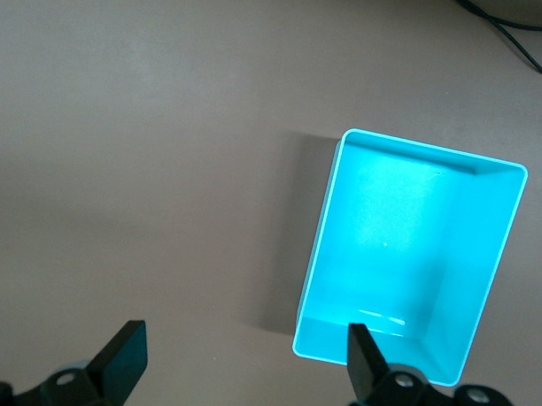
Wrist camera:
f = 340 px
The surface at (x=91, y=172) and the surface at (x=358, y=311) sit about 49.5 cm from each other.
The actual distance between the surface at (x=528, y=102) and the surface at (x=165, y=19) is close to 56.2 cm.
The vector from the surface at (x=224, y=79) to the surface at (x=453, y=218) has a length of 42.1 cm.
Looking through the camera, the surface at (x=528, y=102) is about 51.1 cm away.
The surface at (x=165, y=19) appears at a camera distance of 51.5 cm.
